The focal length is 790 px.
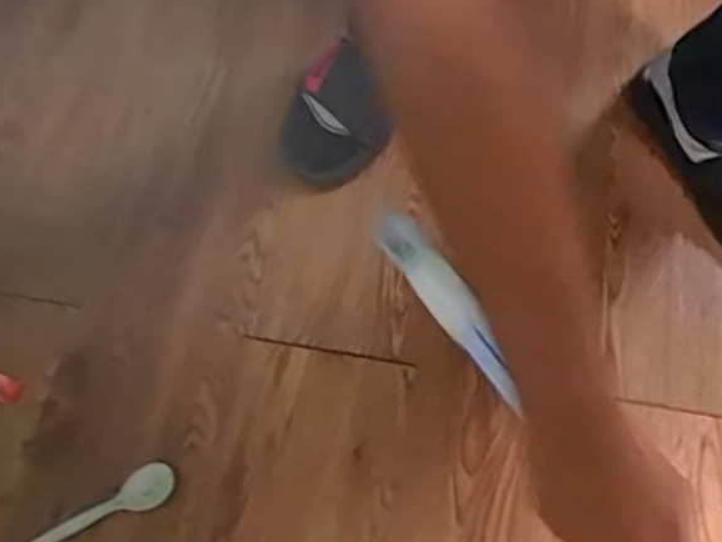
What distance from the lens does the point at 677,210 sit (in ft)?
2.72

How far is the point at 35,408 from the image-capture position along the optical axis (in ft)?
2.56

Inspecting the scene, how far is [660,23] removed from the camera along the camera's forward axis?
96.6 centimetres

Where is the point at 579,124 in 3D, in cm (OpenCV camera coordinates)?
(25.8, -17.4, 93.5)

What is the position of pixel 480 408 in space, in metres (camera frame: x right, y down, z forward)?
(0.112, 0.128, 0.740)

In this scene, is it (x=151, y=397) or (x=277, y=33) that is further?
(x=277, y=33)

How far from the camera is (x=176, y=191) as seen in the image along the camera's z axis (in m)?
0.91

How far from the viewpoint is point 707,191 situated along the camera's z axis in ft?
2.62

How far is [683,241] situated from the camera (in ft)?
2.67

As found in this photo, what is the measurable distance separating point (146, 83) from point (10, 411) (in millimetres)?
405

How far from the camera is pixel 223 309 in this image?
2.696ft

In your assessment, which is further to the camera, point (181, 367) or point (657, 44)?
point (657, 44)

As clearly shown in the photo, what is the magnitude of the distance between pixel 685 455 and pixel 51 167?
77.3cm

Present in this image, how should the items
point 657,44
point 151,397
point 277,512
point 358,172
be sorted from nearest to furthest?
1. point 277,512
2. point 151,397
3. point 358,172
4. point 657,44

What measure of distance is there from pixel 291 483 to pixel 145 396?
6.98 inches

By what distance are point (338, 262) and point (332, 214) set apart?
0.06 m

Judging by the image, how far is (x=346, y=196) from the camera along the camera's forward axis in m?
0.86

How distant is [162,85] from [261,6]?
0.504 ft

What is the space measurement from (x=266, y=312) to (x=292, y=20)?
1.367 ft

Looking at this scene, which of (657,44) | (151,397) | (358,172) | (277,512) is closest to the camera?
(277,512)

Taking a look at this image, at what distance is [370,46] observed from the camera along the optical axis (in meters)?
0.85

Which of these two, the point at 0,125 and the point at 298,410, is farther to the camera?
the point at 0,125

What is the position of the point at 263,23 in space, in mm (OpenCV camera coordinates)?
(-119, -302, 969)
